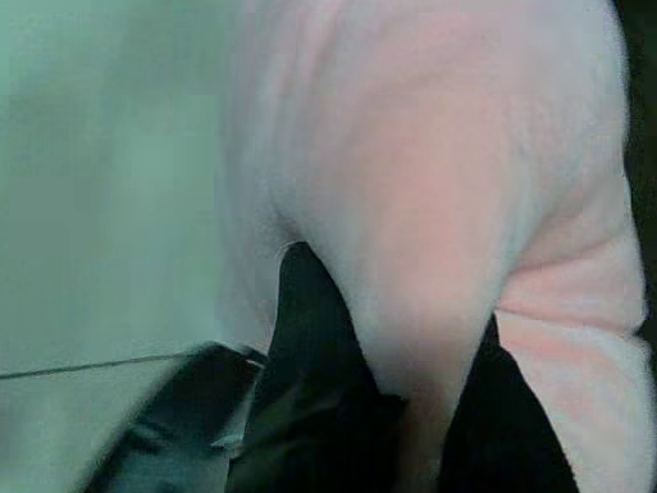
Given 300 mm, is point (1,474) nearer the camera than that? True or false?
false

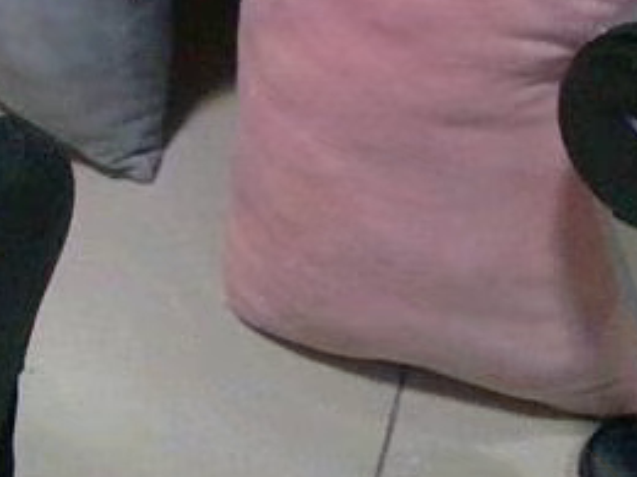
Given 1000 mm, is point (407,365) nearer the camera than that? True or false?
true

